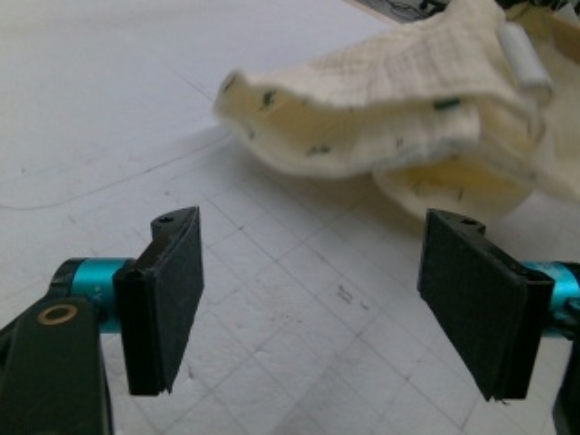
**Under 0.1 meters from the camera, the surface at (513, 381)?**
Yes

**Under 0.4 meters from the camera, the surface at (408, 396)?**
Yes

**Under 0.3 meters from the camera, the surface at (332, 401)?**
Yes

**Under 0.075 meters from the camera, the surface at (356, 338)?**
No

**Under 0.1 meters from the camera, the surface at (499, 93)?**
No

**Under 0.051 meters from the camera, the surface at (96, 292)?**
No

